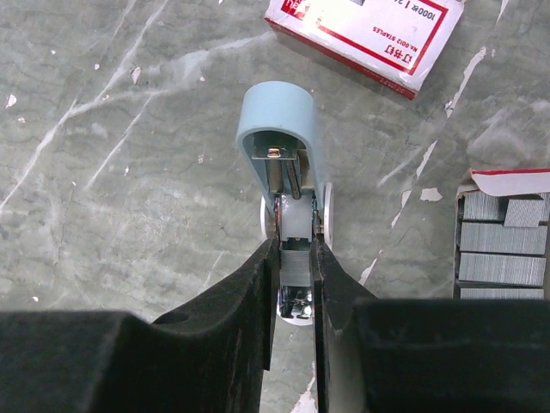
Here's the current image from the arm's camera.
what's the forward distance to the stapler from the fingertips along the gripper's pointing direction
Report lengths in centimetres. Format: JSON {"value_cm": 0.6}
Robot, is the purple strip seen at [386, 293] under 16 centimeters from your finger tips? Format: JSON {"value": null}
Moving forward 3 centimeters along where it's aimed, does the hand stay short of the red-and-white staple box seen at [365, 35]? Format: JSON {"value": true}
